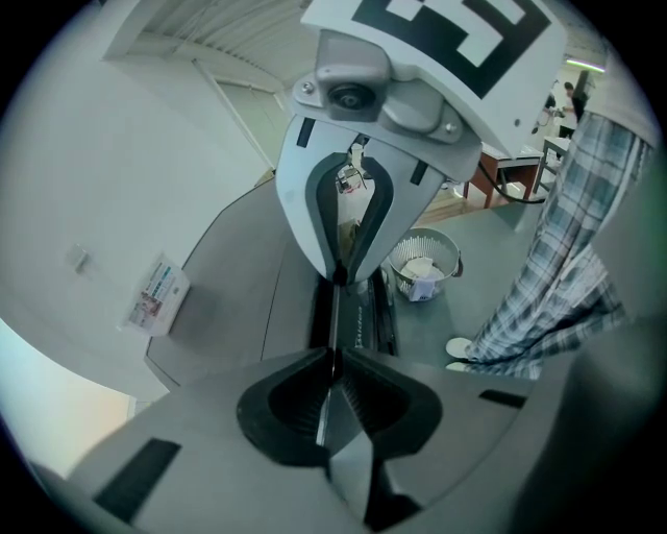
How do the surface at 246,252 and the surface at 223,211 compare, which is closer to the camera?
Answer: Looks like the surface at 246,252.
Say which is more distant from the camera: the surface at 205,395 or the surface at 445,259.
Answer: The surface at 445,259, it's more distant.
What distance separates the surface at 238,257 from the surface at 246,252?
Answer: It comes to 20 millimeters.
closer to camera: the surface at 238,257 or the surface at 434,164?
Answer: That would be the surface at 434,164.
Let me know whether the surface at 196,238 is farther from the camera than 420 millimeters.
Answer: yes
